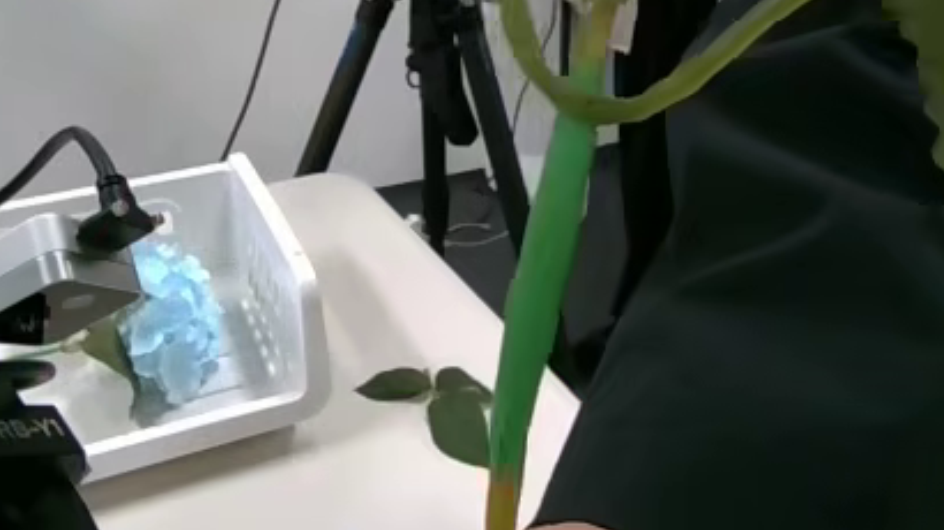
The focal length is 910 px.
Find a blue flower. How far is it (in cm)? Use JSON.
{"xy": [176, 335], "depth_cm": 67.9}
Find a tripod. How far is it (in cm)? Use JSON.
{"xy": [447, 38], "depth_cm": 112.1}
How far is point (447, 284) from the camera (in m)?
0.857
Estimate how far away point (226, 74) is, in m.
2.077
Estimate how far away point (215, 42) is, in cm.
202.9
